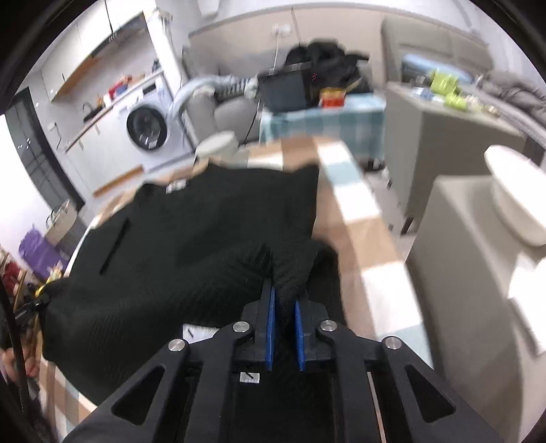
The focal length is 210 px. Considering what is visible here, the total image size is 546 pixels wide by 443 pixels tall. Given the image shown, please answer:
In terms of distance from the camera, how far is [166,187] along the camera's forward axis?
16.03 inches

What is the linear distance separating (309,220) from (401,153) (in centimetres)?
60.8

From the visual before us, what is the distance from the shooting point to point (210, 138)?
143.1 cm

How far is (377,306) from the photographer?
0.564ft

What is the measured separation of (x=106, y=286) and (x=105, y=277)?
0.024 metres

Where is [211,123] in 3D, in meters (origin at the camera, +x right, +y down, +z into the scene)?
(-0.577, -0.908, 1.464)

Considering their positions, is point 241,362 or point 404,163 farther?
point 404,163

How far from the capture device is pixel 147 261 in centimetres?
26.1

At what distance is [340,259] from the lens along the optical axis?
0.215 m

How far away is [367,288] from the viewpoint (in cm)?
18.6

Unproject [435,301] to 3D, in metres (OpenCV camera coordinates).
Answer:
(0.197, 0.086, 0.207)

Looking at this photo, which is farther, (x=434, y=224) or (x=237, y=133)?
(x=237, y=133)

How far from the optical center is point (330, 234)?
0.785 ft

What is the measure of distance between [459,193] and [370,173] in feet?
3.223

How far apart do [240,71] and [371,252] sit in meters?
2.342

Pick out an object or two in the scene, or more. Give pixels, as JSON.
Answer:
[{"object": "white bowl", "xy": [515, 194]}]

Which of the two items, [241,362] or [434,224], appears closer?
[241,362]

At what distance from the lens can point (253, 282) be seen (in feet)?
0.504
